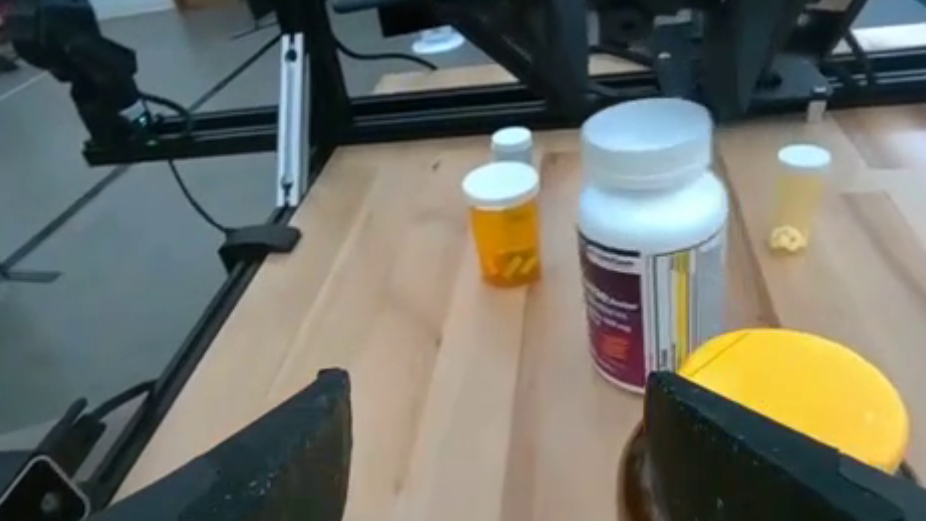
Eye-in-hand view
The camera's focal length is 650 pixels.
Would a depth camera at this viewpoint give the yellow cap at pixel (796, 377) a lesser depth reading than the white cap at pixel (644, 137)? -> Yes
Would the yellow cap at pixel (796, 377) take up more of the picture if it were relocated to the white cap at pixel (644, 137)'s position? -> No
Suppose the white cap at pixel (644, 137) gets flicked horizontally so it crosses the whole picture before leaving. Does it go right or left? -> Left
